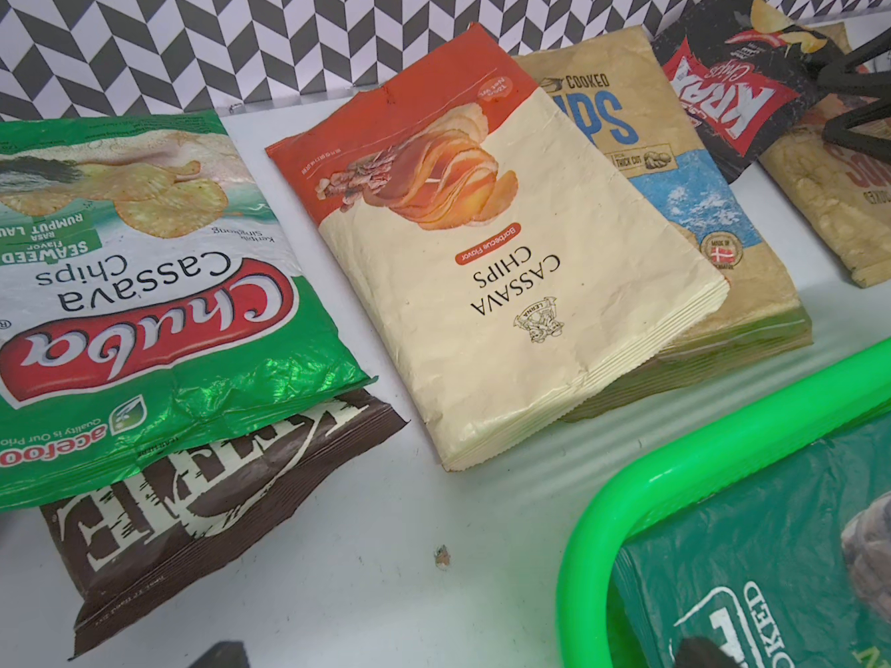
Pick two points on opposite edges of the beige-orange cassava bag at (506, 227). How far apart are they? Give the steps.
True span ~ 19.2 cm
Opposite edges: (367, 310), (612, 165)
Span in the image = sqrt((612 - 367)**2 + (310 - 165)**2) = 285 px
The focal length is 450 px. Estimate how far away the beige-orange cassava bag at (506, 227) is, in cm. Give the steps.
Distance = focal length * true span / span in the image = 450 * 19.2 / 285 = 30.3 cm
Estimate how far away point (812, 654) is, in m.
0.210
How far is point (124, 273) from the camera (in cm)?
26.4
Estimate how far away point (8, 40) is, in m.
0.318
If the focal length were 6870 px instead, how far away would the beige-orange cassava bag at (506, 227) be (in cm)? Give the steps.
Distance = focal length * true span / span in the image = 6870 * 19.2 / 285 = 462.8 cm
